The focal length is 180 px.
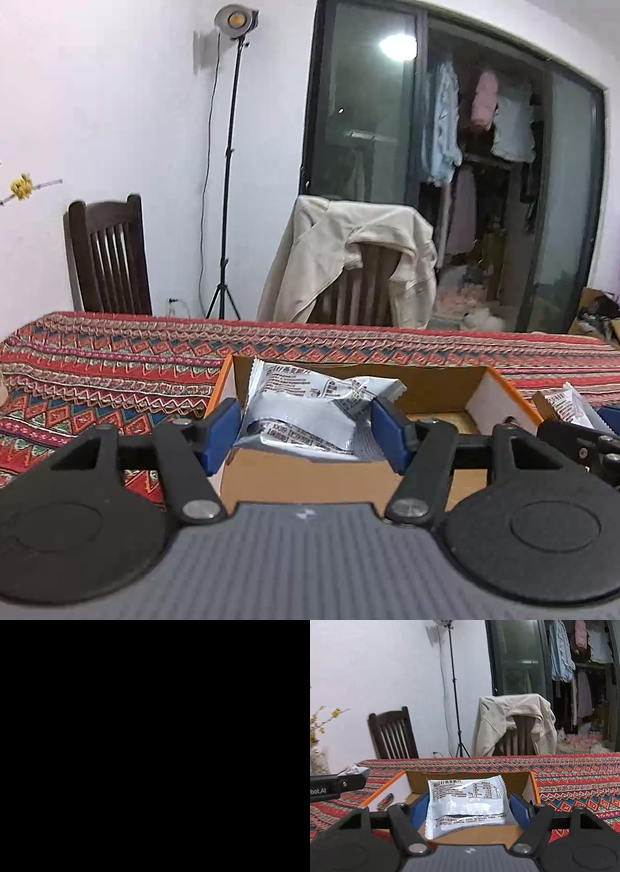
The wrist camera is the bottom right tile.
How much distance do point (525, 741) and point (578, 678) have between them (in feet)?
7.893

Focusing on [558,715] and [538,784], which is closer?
[538,784]

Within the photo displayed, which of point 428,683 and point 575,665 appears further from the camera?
point 575,665

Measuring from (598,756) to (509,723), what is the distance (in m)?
0.669

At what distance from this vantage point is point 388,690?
105.1 cm

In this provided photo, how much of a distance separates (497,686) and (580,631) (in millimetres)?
1623

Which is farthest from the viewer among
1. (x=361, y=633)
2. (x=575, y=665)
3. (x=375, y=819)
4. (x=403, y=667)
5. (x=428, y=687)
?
(x=575, y=665)

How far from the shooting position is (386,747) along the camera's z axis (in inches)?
37.95

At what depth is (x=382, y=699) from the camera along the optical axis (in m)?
0.996

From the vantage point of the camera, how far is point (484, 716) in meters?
1.181

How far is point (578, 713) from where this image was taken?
274.8 centimetres

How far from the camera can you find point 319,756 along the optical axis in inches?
17.63

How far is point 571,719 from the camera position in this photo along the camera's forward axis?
2744 millimetres

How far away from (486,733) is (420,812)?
1090 mm

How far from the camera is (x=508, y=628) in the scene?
1702 millimetres

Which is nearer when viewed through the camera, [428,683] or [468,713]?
[428,683]

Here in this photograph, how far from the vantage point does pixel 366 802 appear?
309 millimetres

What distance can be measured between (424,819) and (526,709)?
44.06 inches

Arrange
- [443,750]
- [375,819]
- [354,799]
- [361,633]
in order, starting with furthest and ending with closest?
1. [443,750]
2. [361,633]
3. [354,799]
4. [375,819]

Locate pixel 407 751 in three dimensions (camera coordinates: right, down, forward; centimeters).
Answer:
(-40.1, 3.5, 120.7)

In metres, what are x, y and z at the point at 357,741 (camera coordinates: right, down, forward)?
(-0.553, -0.030, 0.798)

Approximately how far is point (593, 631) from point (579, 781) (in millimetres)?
2949

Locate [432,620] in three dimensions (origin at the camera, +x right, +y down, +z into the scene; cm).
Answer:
(-38.4, -143.0, 162.3)
